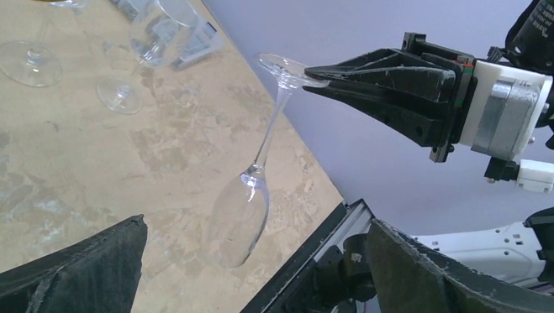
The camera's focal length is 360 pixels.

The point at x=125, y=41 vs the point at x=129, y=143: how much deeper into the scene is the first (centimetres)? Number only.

10.1

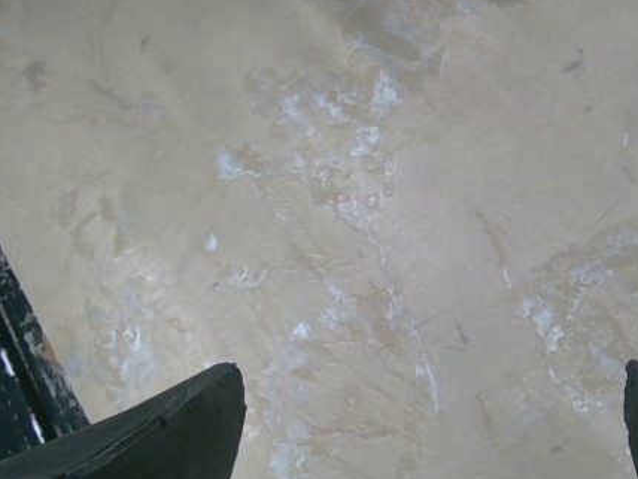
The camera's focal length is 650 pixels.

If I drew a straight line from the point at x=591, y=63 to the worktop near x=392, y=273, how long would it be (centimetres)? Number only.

16.2

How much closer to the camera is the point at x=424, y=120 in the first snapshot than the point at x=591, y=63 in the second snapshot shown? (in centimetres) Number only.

8.7

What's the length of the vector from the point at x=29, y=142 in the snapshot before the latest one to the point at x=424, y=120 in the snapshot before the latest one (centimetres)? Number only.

42.7

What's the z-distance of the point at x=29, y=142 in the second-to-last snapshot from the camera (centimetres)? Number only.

41.9

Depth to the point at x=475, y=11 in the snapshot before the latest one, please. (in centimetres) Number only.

64.9

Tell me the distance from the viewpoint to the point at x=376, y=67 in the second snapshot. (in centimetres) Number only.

38.8

